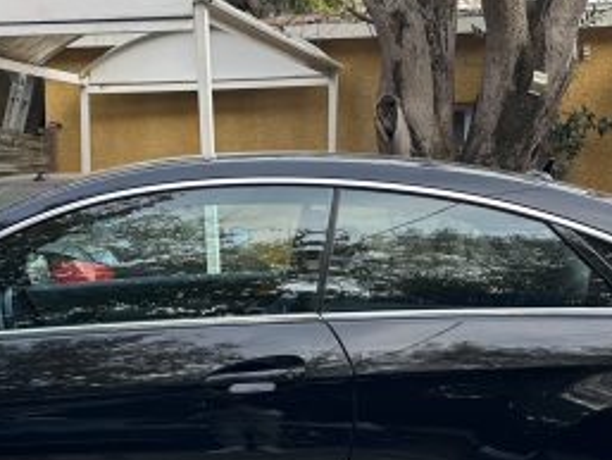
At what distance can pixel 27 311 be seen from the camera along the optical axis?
3714 millimetres

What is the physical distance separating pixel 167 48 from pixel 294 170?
1112 centimetres

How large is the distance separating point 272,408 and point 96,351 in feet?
1.61

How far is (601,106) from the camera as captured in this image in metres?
14.8

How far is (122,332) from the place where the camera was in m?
3.66

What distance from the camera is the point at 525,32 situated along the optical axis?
8.98m

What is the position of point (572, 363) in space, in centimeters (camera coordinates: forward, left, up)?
(361, -68, -34)

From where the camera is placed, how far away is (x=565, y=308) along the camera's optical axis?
3.72m

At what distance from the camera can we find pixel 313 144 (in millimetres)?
15397

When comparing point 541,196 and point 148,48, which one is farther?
point 148,48

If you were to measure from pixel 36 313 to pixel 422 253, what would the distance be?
1055mm

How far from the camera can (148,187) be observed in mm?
3847

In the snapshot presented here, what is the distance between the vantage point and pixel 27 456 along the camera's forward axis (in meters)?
3.54

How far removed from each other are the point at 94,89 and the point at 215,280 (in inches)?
451

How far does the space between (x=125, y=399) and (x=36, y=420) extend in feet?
0.78

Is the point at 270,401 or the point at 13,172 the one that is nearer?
the point at 270,401

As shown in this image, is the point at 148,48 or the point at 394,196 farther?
the point at 148,48

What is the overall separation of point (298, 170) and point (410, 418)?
77 centimetres

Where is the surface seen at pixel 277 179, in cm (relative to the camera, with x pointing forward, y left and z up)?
(384, 8, 14)

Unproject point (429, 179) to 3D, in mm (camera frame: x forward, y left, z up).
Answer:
(3869, -335, 134)

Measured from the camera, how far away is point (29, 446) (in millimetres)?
3544
